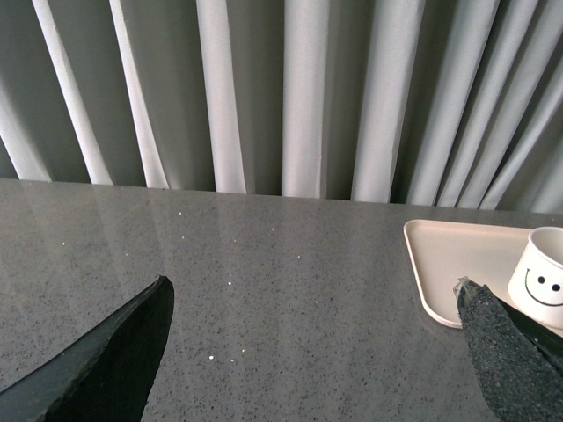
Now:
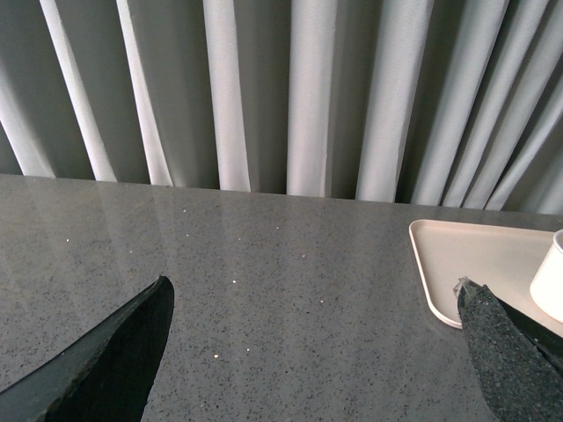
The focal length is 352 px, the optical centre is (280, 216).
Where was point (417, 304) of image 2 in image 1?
[411, 304]
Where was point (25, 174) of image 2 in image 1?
[20, 178]
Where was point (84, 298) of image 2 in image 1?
[80, 301]
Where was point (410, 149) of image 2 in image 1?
[404, 149]
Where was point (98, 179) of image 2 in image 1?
[94, 183]
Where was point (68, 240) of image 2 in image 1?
[63, 243]
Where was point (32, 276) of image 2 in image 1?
[28, 280]
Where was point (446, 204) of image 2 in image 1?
[441, 204]
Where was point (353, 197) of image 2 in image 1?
[348, 198]
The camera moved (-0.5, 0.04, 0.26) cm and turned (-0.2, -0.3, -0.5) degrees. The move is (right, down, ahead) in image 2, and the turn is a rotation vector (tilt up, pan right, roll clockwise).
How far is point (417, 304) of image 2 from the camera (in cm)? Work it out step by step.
Match in image 1: (411, 304)
Lens distortion: small
Corrected for the turn = (411, 304) rotated by (0.2, 0.3, 0.5) degrees = (412, 304)
Shift in x = 412 − 417 = -5 px, too small to triangulate
Estimated depth ≈ 42.6 cm
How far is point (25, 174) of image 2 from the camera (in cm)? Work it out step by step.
Match in image 1: (20, 178)
Lens distortion: small
Corrected for the turn = (20, 178) rotated by (0.2, 0.3, 0.5) degrees = (23, 175)
Shift in x = 23 − 25 = -2 px, too small to triangulate
Estimated depth ≈ 71.7 cm
